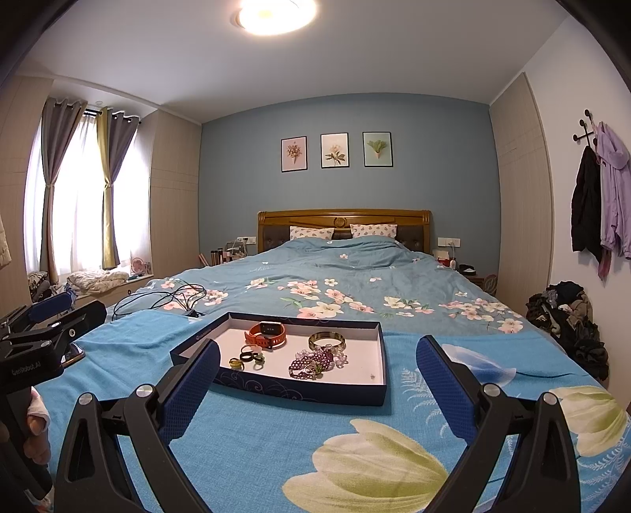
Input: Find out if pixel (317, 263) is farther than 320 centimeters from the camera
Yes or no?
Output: No
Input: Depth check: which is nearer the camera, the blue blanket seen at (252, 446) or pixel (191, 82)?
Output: blue blanket seen at (252, 446)
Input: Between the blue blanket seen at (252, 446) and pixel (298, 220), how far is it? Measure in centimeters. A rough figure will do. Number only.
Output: 237
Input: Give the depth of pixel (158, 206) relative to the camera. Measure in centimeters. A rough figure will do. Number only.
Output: 217
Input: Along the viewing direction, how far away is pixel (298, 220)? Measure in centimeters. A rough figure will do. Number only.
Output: 244
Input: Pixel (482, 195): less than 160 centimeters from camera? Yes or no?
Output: No
